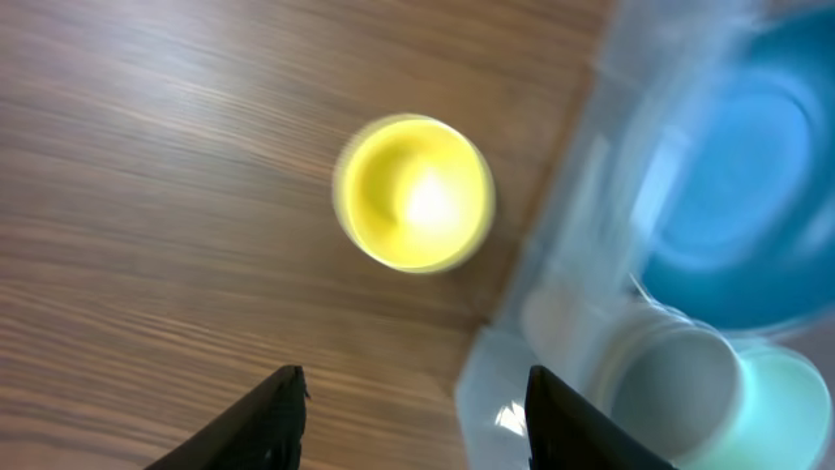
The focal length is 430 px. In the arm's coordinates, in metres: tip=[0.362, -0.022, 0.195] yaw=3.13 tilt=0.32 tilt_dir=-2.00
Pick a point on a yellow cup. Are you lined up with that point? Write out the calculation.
Yellow cup: at (412, 180)
Where the gripper would land: (384, 260)
Error right in the image: about 0.024 m
Error up in the image: about 0.037 m
Image right, in the arm's axes = (cos(yaw), sin(yaw)) = (cos(3.13), sin(3.13)) = (-1.000, 0.012)
Image up, in the arm's axes = (-sin(yaw), cos(yaw)) = (-0.012, -1.000)
Move = error right * image right + error up * image up = 0.024 * (-1.000, 0.012) + 0.037 * (-0.012, -1.000) = (-0.024, -0.037) m
Target = tip + move = (0.362, -0.022) + (-0.024, -0.037) = (0.338, -0.059) m
Length of the move = sqrt((-0.024)^2 + (-0.037)^2) = 0.044 m
Lined up (within 0.02 m)? 0.044 >= 0.02, so no
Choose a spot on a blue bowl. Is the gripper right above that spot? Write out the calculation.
Blue bowl: at (740, 266)
Where the gripper would land: (384, 260)
Error right in the image: about 0.276 m
Error up in the image: about -0.025 m
Image right, in the arm's axes = (cos(yaw), sin(yaw)) = (cos(3.13), sin(3.13)) = (-1.000, 0.012)
Image up, in the arm's axes = (-sin(yaw), cos(yaw)) = (-0.012, -1.000)
Move = error right * image right + error up * image up = 0.276 * (-1.000, 0.012) + (-0.025) * (-0.012, -1.000) = (-0.276, 0.028) m
Target = tip + move = (0.362, -0.022) + (-0.276, 0.028) = (0.086, 0.006) m
Length of the move = sqrt((-0.276)^2 + 0.028^2) = 0.277 m
Lined up (within 0.02 m)? 0.277 >= 0.02, so no
